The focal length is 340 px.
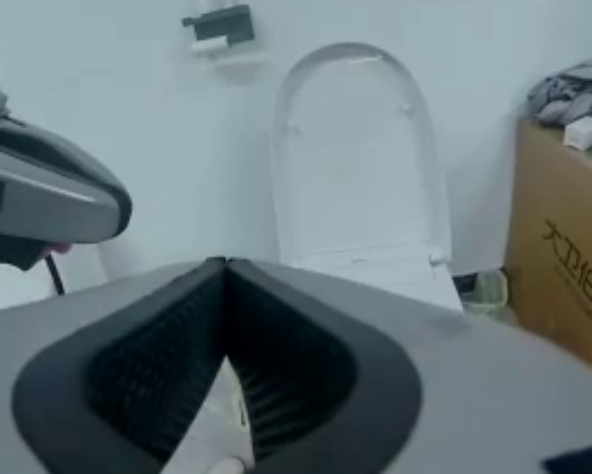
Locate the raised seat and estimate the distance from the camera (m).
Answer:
(351, 157), 0.828 m

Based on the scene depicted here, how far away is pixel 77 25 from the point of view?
83.0 cm

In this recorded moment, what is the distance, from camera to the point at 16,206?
120 mm

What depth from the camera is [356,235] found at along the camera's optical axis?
3.023 ft

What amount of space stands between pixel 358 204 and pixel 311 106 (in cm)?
27.7

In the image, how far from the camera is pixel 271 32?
0.849 m

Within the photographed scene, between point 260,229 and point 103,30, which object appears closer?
point 103,30

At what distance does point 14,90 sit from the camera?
0.990m

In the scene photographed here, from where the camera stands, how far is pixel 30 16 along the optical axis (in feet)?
2.638

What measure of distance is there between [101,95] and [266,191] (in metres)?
0.690

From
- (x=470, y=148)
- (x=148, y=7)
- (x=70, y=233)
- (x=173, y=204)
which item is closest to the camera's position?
(x=70, y=233)

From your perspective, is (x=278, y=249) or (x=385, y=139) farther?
(x=278, y=249)

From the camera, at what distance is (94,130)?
1.073 m

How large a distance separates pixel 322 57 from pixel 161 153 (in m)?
0.687

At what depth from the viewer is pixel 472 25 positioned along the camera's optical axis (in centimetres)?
82.3

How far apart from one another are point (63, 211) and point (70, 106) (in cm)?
123.8

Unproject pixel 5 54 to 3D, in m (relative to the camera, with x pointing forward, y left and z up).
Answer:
(0.896, 1.165, 0.632)

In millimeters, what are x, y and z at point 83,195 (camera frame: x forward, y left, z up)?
(131, 91, 12)
